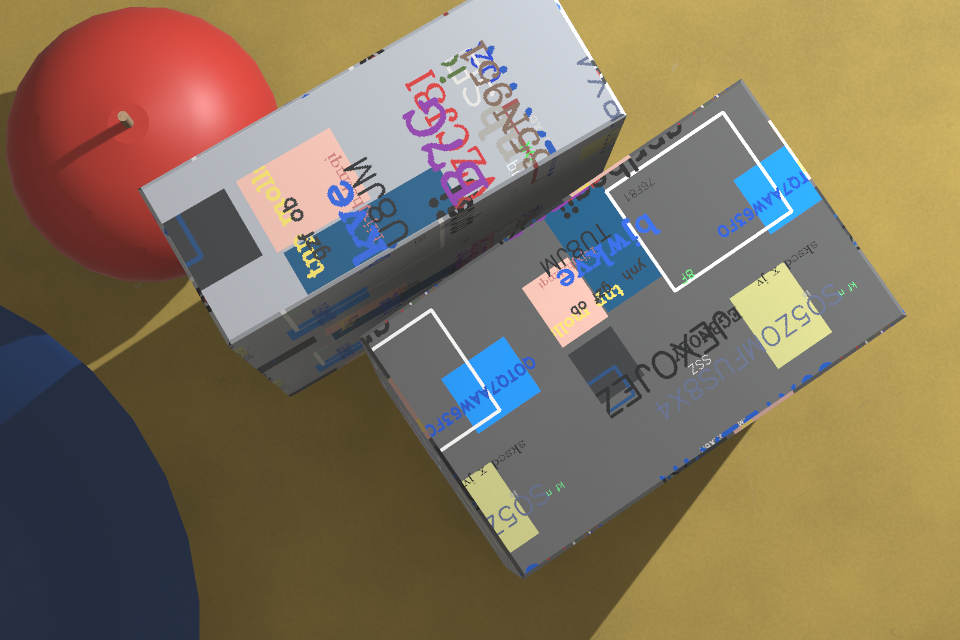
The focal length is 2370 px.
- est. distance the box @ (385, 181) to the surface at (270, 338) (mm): 47
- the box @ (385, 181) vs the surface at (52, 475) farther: surface at (52, 475)
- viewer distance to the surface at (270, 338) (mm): 492
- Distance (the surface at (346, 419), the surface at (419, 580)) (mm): 48
